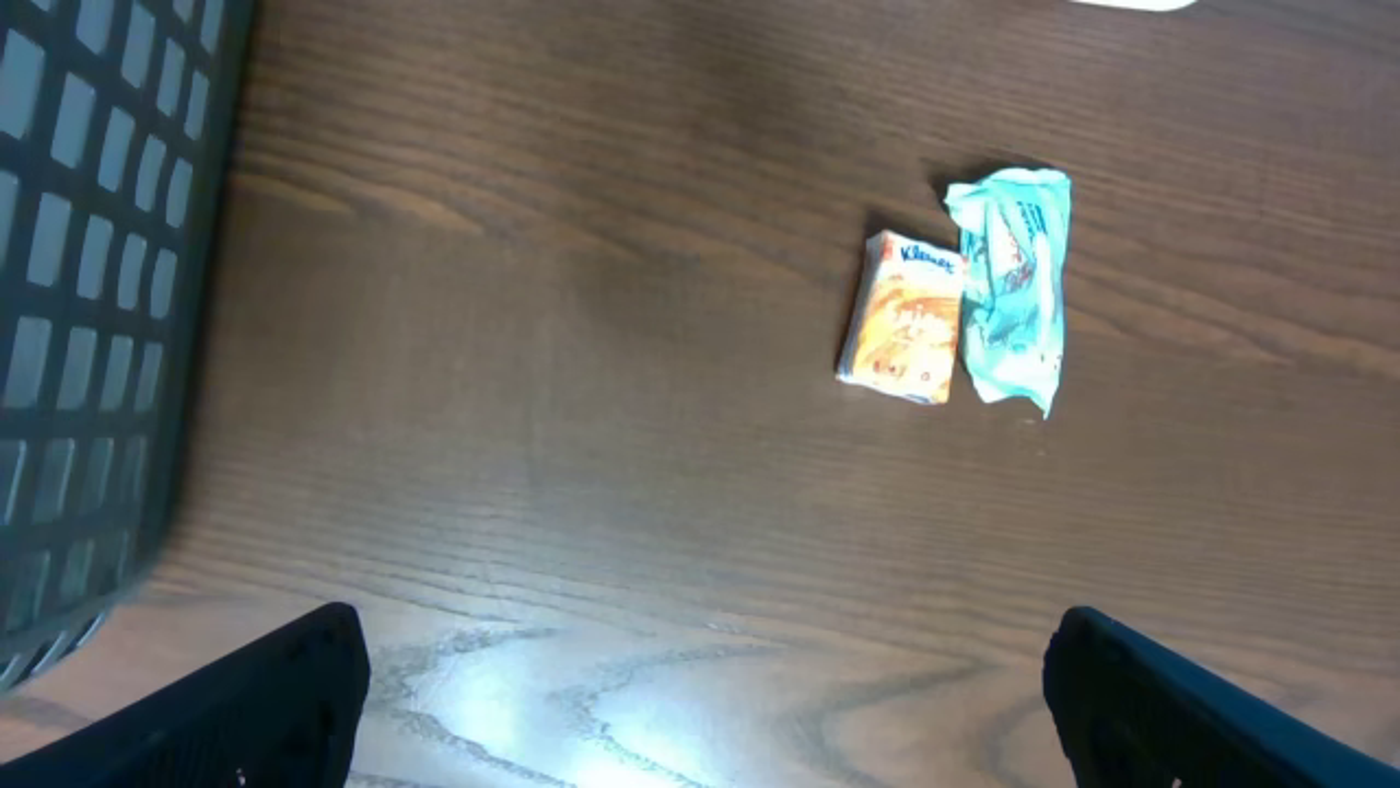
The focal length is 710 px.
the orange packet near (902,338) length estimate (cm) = 7.3
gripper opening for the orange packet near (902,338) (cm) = 4.9
